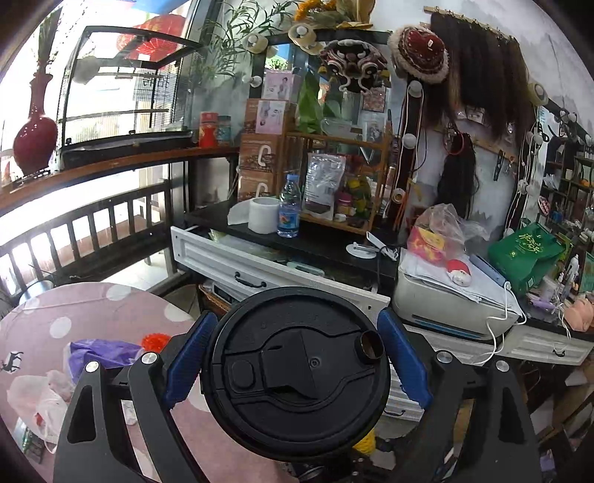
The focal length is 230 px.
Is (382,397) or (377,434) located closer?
(382,397)

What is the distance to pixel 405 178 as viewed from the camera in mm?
738

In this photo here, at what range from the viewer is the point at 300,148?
2.934 feet

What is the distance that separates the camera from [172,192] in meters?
1.272

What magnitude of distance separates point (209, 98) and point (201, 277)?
982 mm

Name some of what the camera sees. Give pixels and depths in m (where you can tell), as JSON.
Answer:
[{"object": "printer", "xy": [446, 301], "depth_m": 0.472}, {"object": "railing", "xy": [74, 230]}]

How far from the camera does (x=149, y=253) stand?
1.265m

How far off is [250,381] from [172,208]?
1.512m

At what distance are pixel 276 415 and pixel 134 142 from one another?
34.14 inches

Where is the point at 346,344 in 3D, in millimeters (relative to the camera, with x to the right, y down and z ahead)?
(22, 42, 94)

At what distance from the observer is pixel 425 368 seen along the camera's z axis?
65 millimetres

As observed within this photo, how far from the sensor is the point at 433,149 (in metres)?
0.701

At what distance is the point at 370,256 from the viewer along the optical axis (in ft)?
2.123

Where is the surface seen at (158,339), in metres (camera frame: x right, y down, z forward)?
(-0.212, 0.137, 0.279)

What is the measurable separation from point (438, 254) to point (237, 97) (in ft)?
3.759

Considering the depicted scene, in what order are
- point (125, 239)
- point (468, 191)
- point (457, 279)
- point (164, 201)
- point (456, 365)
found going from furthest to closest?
point (164, 201)
point (125, 239)
point (468, 191)
point (457, 279)
point (456, 365)

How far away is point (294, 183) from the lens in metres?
0.658

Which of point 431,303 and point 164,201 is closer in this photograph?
point 431,303
